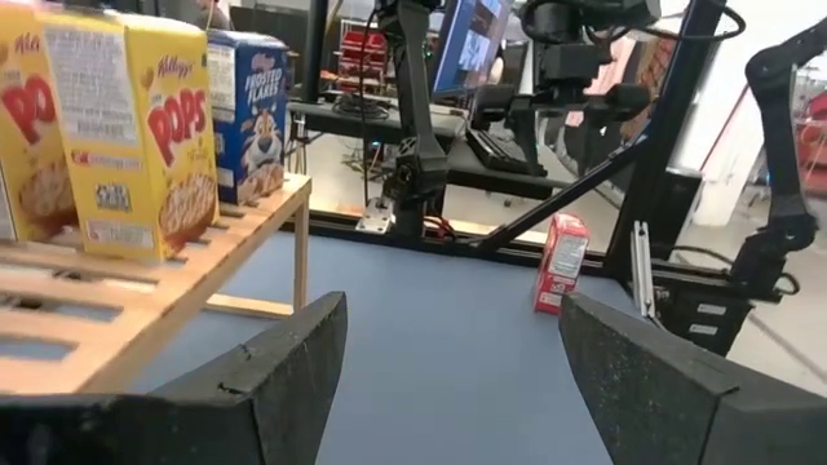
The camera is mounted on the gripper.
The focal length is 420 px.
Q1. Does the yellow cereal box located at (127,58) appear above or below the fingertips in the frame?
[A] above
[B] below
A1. [A] above

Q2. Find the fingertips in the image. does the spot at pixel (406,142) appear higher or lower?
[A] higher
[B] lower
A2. [A] higher

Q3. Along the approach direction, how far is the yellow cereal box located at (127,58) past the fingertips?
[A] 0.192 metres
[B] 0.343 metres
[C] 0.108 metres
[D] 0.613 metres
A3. [C] 0.108 metres

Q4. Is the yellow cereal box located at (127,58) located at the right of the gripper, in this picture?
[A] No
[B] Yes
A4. [A] No

